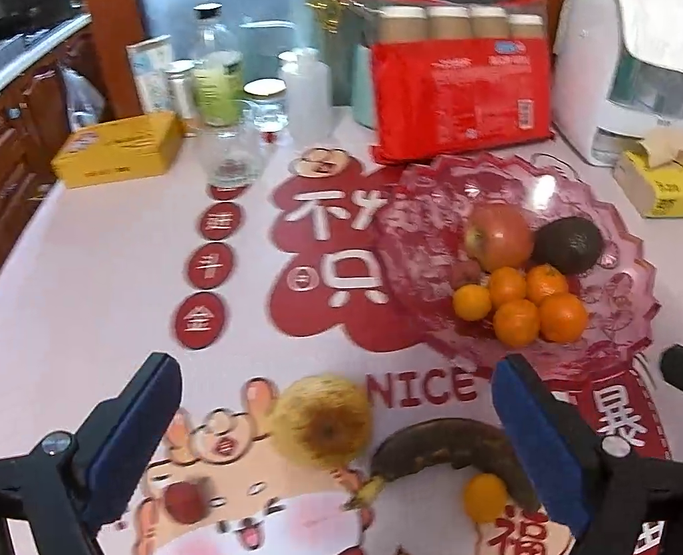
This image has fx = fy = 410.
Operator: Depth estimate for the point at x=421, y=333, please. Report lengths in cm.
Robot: Depth: 27.4 cm.
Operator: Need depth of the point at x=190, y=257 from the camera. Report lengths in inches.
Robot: The depth is 16.3 in.
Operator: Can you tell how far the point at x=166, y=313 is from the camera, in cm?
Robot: 37.0 cm or so.
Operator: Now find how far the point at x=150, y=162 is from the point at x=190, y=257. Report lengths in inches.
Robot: That's roughly 7.2 in.
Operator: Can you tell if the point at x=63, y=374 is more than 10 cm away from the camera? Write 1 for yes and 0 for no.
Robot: 1
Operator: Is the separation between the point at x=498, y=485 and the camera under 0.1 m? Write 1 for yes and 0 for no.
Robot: 0
